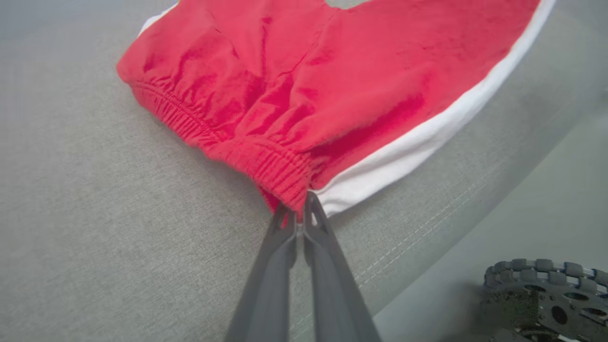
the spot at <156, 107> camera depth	6.0 inches.
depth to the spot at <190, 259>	5.7 inches.
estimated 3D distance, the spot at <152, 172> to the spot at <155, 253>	2.3 inches.
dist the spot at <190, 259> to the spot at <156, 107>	4.0 inches.
